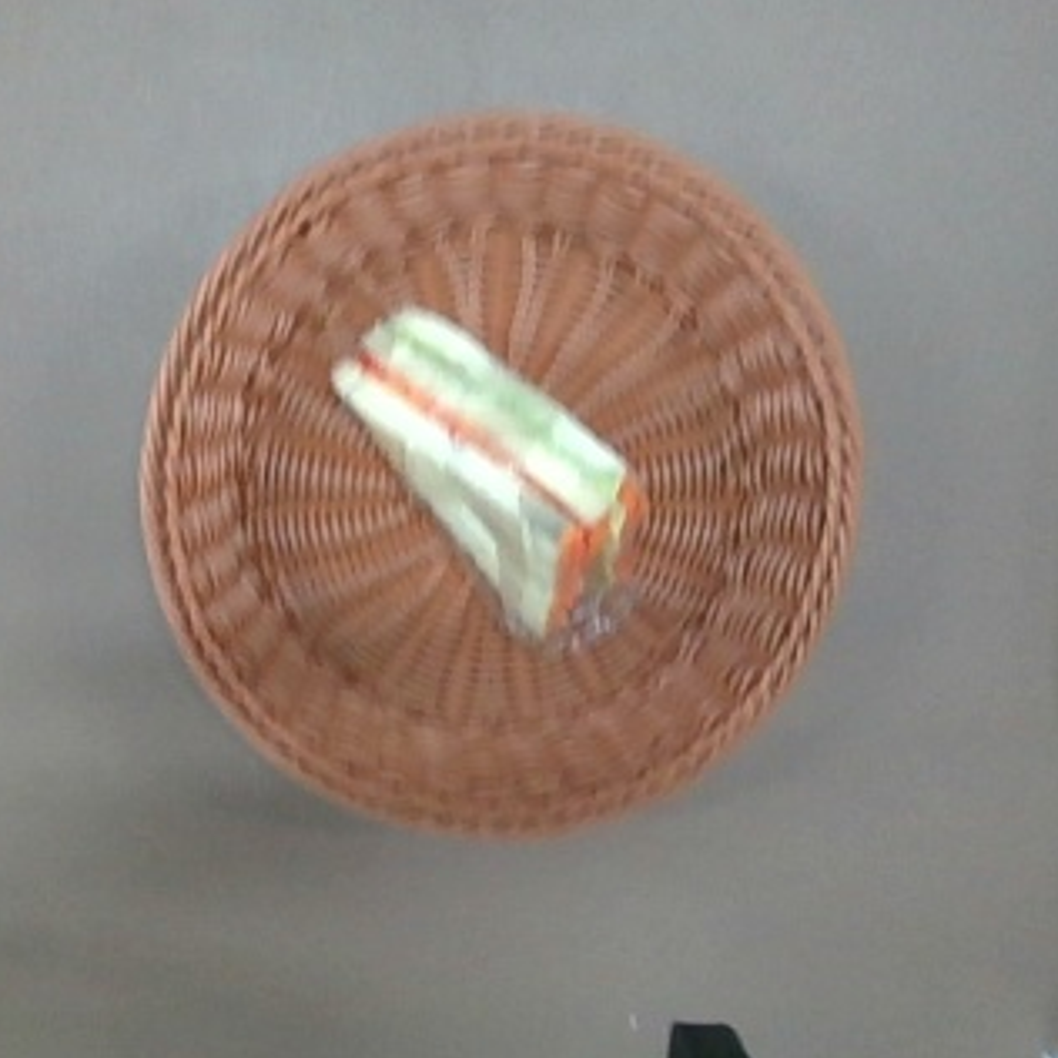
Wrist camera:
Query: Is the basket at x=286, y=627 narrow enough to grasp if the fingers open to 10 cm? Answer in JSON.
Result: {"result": false}
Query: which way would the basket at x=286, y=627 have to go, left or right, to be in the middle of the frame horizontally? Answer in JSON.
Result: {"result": "right"}
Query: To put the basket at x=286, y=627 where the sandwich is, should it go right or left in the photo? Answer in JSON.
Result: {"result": "right"}
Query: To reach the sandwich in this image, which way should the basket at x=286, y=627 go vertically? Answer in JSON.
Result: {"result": "up"}
